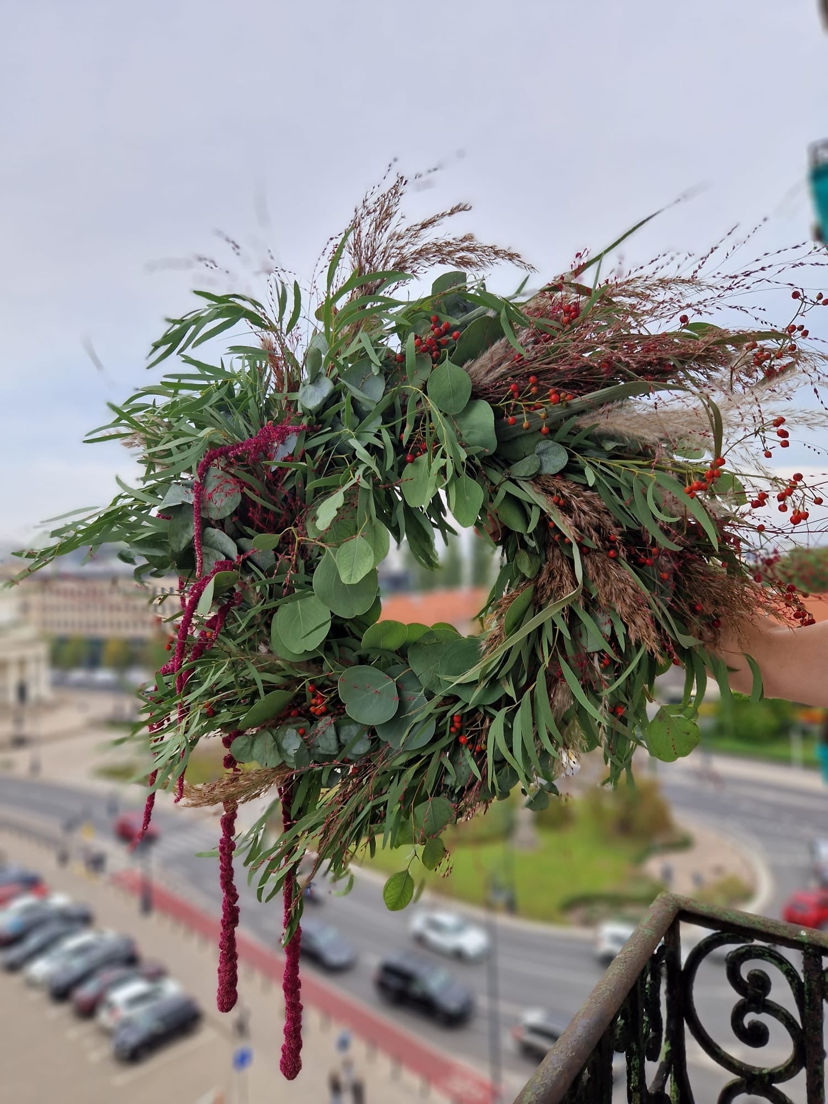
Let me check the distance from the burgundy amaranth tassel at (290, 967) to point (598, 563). 39.6 cm
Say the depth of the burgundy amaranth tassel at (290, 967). 70.9 cm
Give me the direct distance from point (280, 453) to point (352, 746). 23.6 cm
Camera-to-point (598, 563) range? 68.6 cm
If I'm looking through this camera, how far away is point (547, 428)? 69.1 cm
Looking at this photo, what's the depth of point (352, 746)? 70.9 cm
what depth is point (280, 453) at 70.3 cm
